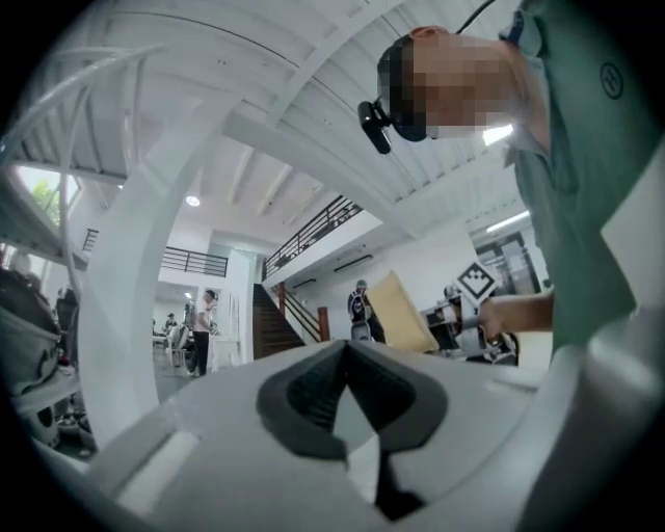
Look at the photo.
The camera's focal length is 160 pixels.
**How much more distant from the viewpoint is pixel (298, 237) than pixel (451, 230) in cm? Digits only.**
183

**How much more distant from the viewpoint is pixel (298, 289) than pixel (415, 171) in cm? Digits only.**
410

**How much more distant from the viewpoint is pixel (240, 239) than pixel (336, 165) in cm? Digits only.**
504

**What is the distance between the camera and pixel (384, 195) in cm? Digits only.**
226

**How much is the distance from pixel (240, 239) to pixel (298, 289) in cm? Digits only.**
373

